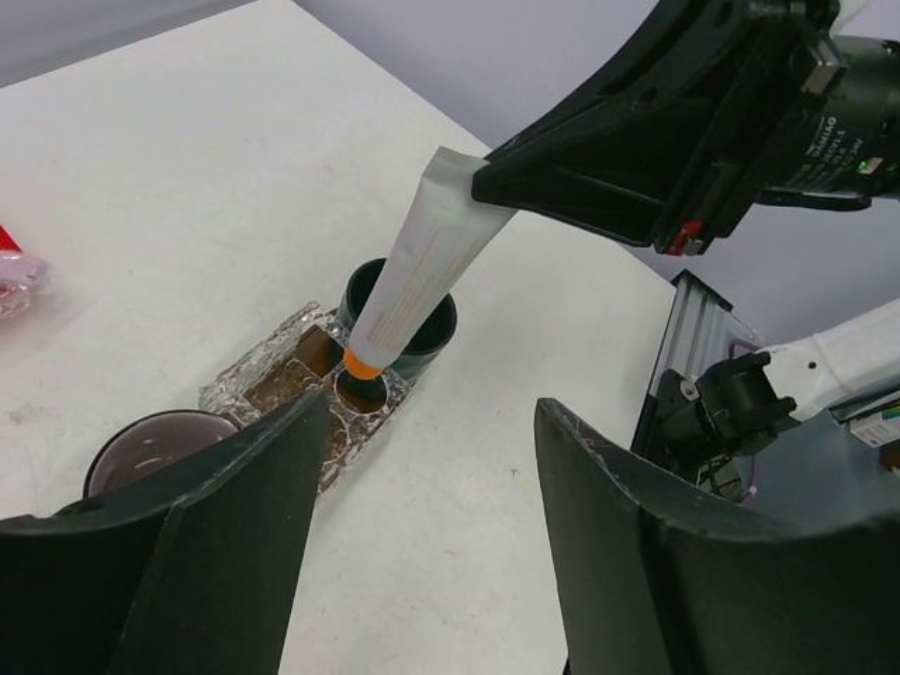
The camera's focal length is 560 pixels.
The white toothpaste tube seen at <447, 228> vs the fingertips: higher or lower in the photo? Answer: The white toothpaste tube seen at <447, 228> is higher in the photo.
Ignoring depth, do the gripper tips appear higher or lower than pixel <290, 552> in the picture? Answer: The gripper tips are higher in the picture.
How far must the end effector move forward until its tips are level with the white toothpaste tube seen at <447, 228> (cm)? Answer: The white toothpaste tube seen at <447, 228>: 11.9 centimetres.
